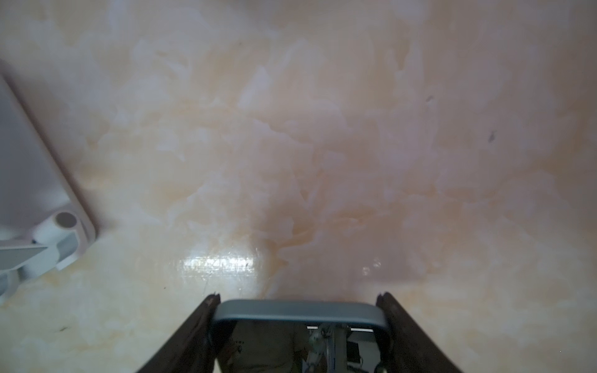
1. How far does the spot at (x=508, y=201) lie from the point of view of this shot in centimetres?
~11.7cm
2. Tell me how far into the scene the spot at (x=253, y=276) sits, measured from the camera. In centimetres, please.
~12.9cm
3. How far into the scene is the spot at (x=226, y=37), counting from the camera in centimetres?
~11.1cm
4. please estimate depth for the spot at (x=358, y=196)
In centimetres, please.
~11.9cm
5. What's the depth to the spot at (x=524, y=97) in centimetres?
~10.9cm
6. what is distance of the spot at (x=391, y=189) to the camera
In centimetres, please.
~11.8cm
7. camera to the spot at (x=336, y=44) distance pls
In centimetres, please.
~11.0cm
8. Distance of the spot at (x=253, y=276) relative to the spot at (x=391, y=189) in centimetres?
~9.5cm
